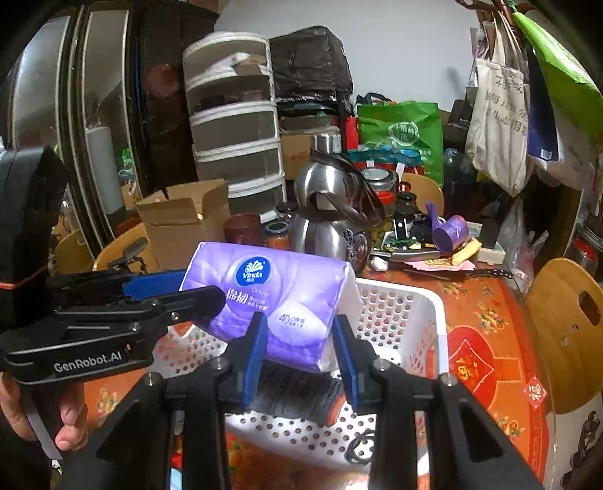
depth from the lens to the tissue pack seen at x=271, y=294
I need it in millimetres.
131mm
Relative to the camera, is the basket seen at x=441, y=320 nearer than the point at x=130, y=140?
Yes
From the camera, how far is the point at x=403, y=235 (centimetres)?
49.3cm
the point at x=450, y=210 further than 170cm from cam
No
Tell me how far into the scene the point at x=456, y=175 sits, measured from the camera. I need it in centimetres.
80.2cm
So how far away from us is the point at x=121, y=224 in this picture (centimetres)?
104.7cm
